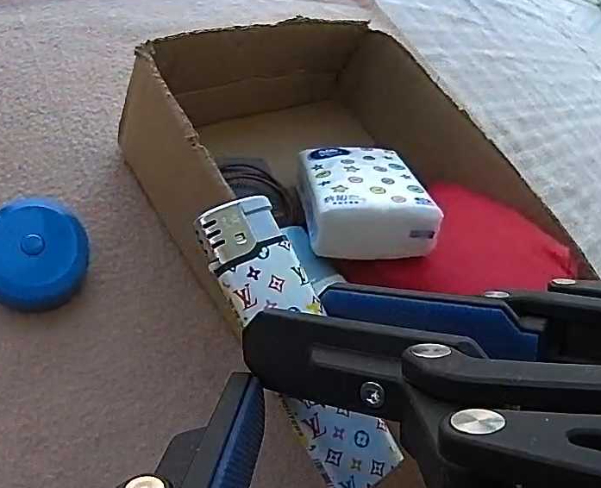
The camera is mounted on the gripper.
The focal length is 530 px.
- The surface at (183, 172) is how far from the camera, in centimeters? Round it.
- 21cm.
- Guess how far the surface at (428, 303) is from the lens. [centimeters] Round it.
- 12cm.
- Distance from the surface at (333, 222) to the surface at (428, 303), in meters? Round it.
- 0.10m.
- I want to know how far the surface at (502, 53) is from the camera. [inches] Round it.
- 23in.
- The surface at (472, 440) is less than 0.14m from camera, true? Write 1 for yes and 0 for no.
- 1
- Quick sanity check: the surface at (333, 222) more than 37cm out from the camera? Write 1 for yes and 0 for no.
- 0
